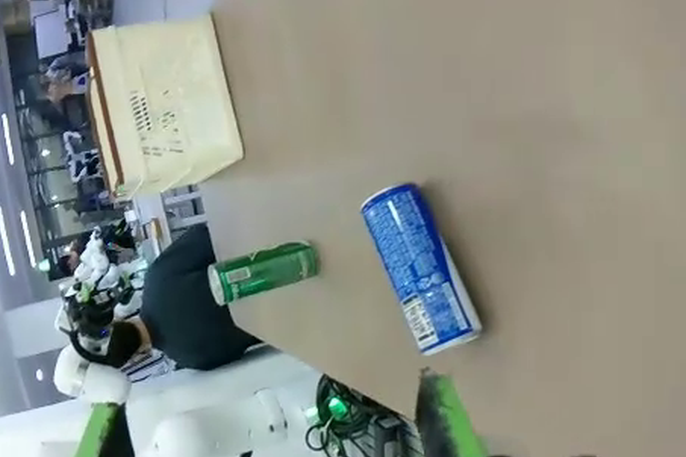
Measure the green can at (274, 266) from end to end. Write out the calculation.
Physical span ≈ 13.8 cm
Endpoints: (211, 286), (316, 254)
Span in the image = √((316 - 211)² + (286 - 254)²) = 110 px
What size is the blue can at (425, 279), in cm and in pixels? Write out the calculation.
Physical span ≈ 13.1 cm
Endpoints: (387, 190), (453, 344)
Span in the image = √((453 - 387)² + (344 - 190)²) = 168 px
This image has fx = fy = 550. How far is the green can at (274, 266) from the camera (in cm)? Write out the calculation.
Distance from the camera = focal length · physical span / span in the image = 550 · 13.8 / 110 = 69.0 cm
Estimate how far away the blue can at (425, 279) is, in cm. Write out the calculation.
Distance from the camera = focal length · physical span / span in the image = 550 · 13.1 / 168 = 42.9 cm
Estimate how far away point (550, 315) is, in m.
0.341
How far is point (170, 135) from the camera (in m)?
0.819
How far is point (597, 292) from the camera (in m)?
0.298
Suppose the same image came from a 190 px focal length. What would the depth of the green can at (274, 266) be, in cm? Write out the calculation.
Distance from the camera = focal length · physical span / span in the image = 190 · 13.8 / 110 = 23.8 cm
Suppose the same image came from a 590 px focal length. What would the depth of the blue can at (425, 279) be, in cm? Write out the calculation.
Distance from the camera = focal length · physical span / span in the image = 590 · 13.1 / 168 = 46.0 cm
